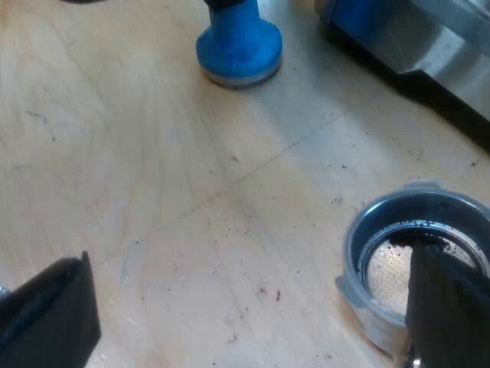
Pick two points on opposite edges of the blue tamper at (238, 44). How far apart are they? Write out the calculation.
True span ≈ 4.9 cm
Edge pixels: (196, 44), (282, 44)
Span in the image = 282 − 196 = 86 px
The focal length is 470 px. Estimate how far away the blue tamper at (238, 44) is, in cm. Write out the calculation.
Depth = focal length × true span / span in the image = 470 × 4.9 / 86 = 26.8 cm
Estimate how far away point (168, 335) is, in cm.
19.5
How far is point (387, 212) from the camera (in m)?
0.185
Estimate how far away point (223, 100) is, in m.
0.265
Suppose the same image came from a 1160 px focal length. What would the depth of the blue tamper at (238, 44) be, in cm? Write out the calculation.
Depth = focal length × true span / span in the image = 1160 × 4.9 / 86 = 66.1 cm
